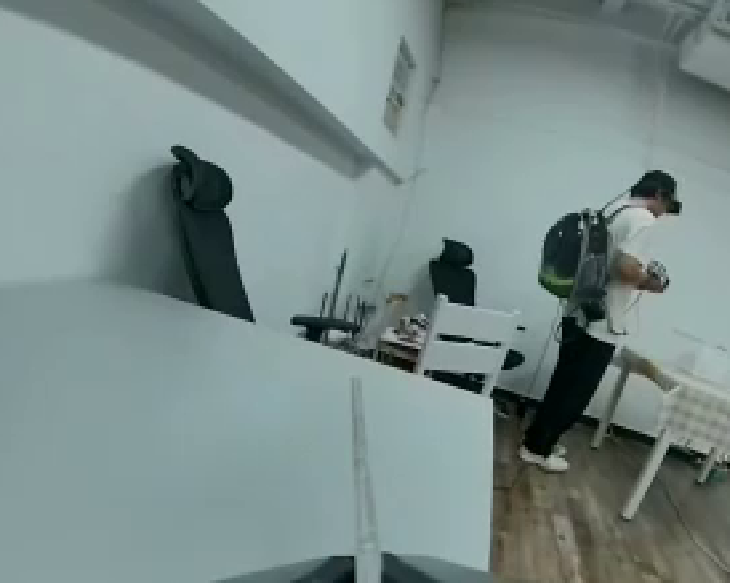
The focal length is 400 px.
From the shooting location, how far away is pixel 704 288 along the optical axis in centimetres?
239.5

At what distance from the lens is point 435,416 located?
0.550 m

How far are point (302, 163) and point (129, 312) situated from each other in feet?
3.949

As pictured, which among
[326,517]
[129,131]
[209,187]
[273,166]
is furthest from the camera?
[273,166]

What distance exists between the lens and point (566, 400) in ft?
6.064

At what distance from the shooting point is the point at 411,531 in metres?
0.290

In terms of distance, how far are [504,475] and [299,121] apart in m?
1.852

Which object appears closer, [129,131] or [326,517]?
[326,517]

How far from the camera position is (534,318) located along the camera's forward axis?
108.67 inches

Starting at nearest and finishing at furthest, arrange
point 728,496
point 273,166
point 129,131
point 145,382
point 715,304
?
point 145,382
point 129,131
point 273,166
point 728,496
point 715,304

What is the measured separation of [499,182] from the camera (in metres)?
2.787

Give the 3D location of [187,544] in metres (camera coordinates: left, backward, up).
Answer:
(0.123, -0.226, -0.169)

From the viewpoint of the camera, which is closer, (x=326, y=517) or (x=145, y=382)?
(x=326, y=517)

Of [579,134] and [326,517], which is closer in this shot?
[326,517]

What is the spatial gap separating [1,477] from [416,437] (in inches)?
16.89

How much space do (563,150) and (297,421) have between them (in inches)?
113.02

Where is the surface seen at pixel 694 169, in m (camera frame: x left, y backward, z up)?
(-2.260, -2.381, 0.947)

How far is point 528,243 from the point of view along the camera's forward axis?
2751 mm

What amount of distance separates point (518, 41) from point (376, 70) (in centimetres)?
146.6

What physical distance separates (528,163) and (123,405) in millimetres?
2907

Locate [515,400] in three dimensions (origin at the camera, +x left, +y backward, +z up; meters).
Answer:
(-1.134, -2.823, -0.790)

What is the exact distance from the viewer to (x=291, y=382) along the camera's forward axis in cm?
56.3

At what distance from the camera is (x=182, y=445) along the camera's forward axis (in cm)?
34.2
